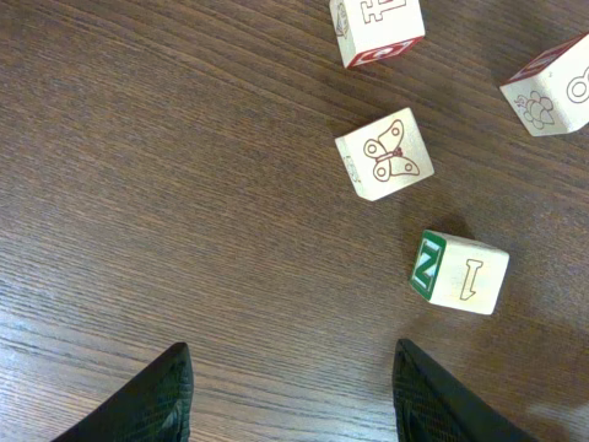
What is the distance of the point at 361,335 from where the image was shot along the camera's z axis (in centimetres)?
21.1

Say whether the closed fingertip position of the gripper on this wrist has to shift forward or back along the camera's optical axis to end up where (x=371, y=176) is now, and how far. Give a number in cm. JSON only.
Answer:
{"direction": "forward", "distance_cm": 7.4}

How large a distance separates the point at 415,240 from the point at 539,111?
8.1 cm

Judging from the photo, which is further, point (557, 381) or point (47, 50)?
point (557, 381)

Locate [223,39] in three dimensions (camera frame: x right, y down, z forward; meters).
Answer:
(-0.033, -0.085, 0.187)

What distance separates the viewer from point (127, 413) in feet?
0.20

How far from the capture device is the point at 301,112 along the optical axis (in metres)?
0.19

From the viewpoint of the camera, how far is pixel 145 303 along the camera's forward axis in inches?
8.01

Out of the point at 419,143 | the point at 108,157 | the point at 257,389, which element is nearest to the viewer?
the point at 419,143

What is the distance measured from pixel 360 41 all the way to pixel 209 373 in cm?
17.7

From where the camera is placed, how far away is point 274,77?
0.625ft

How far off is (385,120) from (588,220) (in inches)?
5.18

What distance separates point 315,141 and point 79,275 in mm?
136

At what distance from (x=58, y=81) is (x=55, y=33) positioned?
0.02m

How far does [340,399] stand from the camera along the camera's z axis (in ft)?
0.71

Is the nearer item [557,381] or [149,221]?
[149,221]

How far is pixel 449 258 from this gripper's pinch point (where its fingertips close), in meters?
0.11

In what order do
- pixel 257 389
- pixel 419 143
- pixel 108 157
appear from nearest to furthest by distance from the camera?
pixel 419 143 < pixel 108 157 < pixel 257 389

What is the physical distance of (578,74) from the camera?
6.51 inches

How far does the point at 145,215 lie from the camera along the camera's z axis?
19.7cm

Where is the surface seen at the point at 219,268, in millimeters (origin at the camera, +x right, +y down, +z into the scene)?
(-38, 24, 203)

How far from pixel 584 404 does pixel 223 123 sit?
252 millimetres

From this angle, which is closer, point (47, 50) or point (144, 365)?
point (47, 50)

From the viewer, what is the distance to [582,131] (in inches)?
7.92

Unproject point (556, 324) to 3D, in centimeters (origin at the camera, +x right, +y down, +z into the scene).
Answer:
(14.4, 5.7, 21.6)

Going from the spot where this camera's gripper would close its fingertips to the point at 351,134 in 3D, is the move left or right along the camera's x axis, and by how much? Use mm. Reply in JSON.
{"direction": "right", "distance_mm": 24}

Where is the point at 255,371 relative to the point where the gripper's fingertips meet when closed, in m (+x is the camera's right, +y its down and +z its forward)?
(-0.020, 0.046, 0.116)
